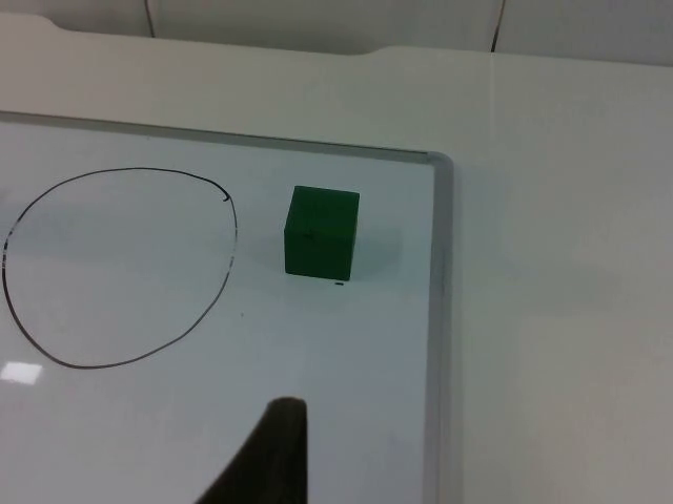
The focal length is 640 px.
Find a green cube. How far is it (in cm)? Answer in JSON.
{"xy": [321, 225], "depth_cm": 45.0}
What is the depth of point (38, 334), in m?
0.447
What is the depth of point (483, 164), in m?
0.578
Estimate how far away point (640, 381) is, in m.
0.429
